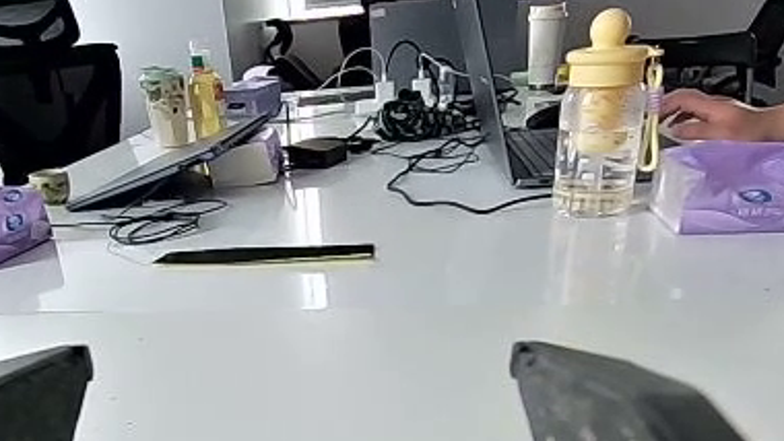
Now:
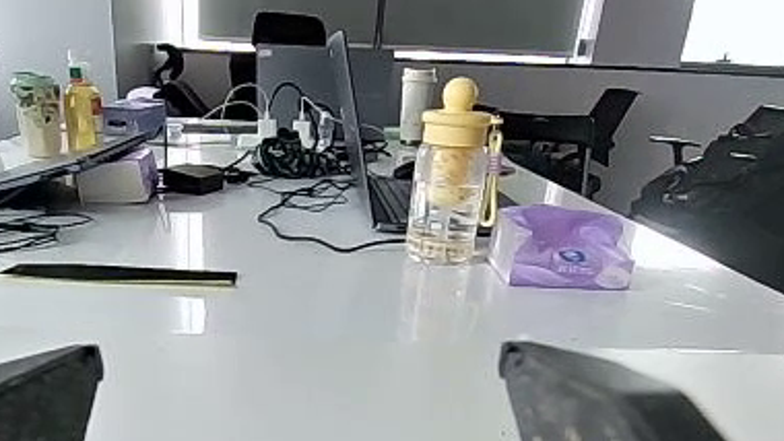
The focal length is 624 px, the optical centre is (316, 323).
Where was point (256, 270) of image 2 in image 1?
[393, 240]
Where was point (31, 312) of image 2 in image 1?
[179, 298]
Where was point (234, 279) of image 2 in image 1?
[372, 251]
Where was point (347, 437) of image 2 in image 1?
[514, 411]
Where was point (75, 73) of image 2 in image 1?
[197, 61]
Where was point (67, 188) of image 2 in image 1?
[200, 175]
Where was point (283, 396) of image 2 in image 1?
[440, 370]
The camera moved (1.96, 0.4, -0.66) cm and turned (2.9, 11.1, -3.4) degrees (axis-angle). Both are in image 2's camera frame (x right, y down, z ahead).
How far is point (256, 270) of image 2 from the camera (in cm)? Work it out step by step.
Match in image 1: (393, 240)
Lens distortion: small
With the camera's turn undone = (393, 240) rotated by (-2.9, -11.1, 3.4) degrees = (275, 273)
Shift in x = 275 − 256 = 19 px
Pixels from centre = 275 − 316 = -41 px
Depth = (focal length × move right − pixels from centre × move ahead) / shift = (624 × 1.96 − (-41) × (-0.66)) / 19 = (1223.04 − 27.06) / 19 = 1195.98 / 19 = 62.9 cm
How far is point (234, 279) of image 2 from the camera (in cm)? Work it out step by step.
Match in image 1: (372, 251)
Lens distortion: small
With the camera's turn undone = (372, 251) rotated by (-2.9, -11.1, 3.4) degrees = (254, 283)
Shift in x = 254 − 234 = 20 px
Pixels from centre = 254 − 316 = -62 px
Depth = (focal length × move right − pixels from centre × move ahead) / shift = (624 × 1.96 − (-62) × (-0.66)) / 20 = (1223.04 − 40.92) / 20 = 1182.12 / 20 = 59.1 cm
